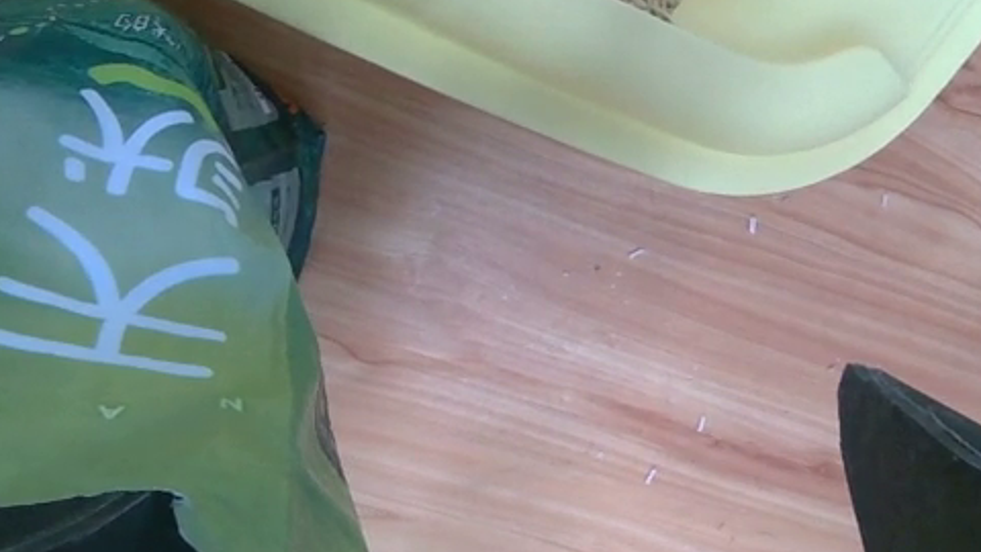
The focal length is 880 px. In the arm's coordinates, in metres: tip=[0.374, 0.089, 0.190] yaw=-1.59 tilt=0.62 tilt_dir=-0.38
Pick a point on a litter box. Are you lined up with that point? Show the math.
Litter box: pixel (742, 99)
Going straight down, the gripper lands at: (454, 190)
Offset right in the picture ≈ 0.061 m
Offset up in the picture ≈ 0.040 m
Picture right, in the arm's axes = (cos(yaw), sin(yaw)) = (cos(-1.59), sin(-1.59)) = (-0.019, -1.000)
Picture up, in the arm's axes = (-sin(yaw), cos(yaw)) = (1.000, -0.019)
Move = offset right × picture right + offset up × picture up = 0.061 × (-0.019, -1.000) + 0.040 × (1.000, -0.019) = (0.039, -0.062) m
Target = tip + move = (0.374, 0.089) + (0.039, -0.062) = (0.413, 0.027) m
Distance to move = √(0.039² + (-0.062)²) = 0.073 m
Lined up (within 0.02 m)? 0.073 ≥ 0.02, so no
